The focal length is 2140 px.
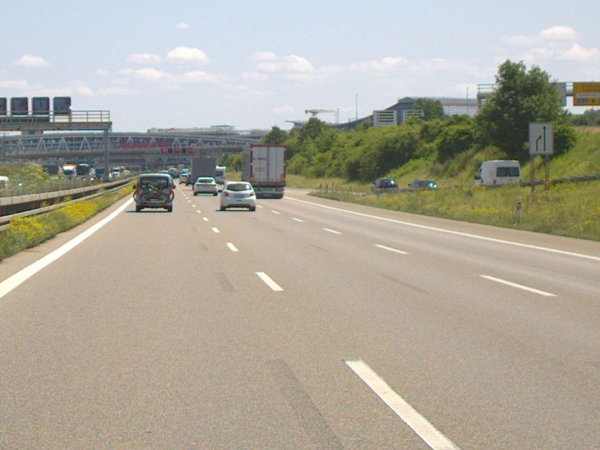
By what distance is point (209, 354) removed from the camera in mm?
18731

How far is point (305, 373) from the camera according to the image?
17.1 metres

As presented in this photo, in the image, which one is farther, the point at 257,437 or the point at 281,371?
the point at 281,371

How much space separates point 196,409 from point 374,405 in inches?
48.9

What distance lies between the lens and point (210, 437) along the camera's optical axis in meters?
12.7

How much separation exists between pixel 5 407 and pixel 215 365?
352cm

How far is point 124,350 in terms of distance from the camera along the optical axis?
747 inches

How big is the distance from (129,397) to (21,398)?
750 mm

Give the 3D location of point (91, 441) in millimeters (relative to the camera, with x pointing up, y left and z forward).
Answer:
(-1255, 1214, 12463)

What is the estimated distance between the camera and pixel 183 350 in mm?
19091

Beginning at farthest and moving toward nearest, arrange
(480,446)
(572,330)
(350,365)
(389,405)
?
(572,330), (350,365), (389,405), (480,446)

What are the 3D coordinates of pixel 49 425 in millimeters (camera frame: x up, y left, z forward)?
(-1247, 1571, 13399)

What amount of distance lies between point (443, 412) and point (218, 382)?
8.15 ft

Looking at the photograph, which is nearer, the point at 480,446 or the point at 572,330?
the point at 480,446

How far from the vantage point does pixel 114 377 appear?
54.2 feet

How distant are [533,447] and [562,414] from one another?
71.6 inches

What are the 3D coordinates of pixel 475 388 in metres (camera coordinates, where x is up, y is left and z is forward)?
(-1.20, -1.29, 15.89)

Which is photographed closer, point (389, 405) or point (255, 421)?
point (255, 421)

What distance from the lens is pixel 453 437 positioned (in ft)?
42.2

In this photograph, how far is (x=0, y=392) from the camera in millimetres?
15245

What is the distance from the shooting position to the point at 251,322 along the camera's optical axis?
22992 millimetres

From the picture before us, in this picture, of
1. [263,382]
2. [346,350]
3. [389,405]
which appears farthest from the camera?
[346,350]

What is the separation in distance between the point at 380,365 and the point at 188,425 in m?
4.53
